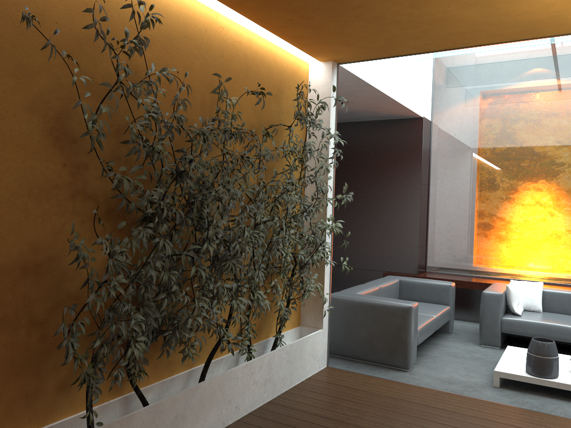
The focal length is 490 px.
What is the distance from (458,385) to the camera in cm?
450

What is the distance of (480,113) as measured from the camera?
24.7ft

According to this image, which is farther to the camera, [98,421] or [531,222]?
[531,222]

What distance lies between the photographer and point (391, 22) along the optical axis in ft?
12.2

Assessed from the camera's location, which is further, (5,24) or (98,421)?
(98,421)

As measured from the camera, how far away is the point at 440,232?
7.82 metres

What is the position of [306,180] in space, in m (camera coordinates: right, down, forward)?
(0.19, -0.30, 4.46)

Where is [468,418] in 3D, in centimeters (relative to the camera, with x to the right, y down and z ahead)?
(140, 156, 378)

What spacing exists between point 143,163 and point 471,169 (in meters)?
5.87

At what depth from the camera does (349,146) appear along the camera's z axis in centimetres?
810

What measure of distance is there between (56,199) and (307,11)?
2.18m

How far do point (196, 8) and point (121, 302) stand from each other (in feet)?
6.95

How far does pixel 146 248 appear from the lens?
8.55ft

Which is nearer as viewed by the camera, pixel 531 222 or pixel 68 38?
pixel 68 38

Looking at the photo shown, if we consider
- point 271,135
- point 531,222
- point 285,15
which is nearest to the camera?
point 285,15

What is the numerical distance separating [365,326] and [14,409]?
3.38 m

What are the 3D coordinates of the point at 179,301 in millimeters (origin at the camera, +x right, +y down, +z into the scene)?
(-682, 567, 3190)

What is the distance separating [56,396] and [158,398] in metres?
0.77

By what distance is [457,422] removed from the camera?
3.70 meters

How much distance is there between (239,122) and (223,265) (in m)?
1.39

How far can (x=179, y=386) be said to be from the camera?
3407 millimetres

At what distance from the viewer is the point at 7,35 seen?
7.64 ft

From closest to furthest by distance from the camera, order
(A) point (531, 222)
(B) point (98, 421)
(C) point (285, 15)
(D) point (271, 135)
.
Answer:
(B) point (98, 421) → (C) point (285, 15) → (D) point (271, 135) → (A) point (531, 222)
